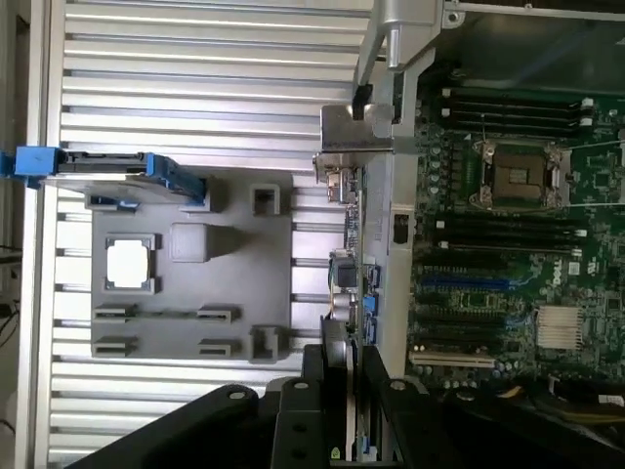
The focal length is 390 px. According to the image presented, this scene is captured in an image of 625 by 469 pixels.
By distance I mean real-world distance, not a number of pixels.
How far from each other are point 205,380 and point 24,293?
0.731ft

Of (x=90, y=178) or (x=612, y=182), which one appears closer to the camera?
(x=90, y=178)

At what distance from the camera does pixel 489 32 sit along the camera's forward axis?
0.994 feet

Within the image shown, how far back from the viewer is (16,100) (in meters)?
0.432

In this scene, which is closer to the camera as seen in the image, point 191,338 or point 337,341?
point 337,341

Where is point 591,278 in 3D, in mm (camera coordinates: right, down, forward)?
(298, 43, 406)

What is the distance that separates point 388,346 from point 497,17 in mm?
238

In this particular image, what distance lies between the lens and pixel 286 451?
75 mm

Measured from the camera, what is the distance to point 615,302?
1.330 feet

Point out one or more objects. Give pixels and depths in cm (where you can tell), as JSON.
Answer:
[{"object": "card", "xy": [343, 293]}, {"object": "tray", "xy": [195, 293], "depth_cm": 41.9}, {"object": "silver metal bracket", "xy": [354, 146], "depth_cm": 13.0}]

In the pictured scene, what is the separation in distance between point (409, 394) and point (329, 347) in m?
0.040

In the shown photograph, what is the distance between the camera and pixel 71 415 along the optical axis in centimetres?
42.7

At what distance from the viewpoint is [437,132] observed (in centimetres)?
40.3

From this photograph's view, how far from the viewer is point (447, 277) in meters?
0.403

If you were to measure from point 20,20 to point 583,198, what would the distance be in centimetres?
65.5

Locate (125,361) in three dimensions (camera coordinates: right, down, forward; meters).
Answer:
(-0.208, 0.136, 0.425)

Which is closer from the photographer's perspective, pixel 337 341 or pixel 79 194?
pixel 337 341

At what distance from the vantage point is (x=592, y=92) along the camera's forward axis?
15.67 inches
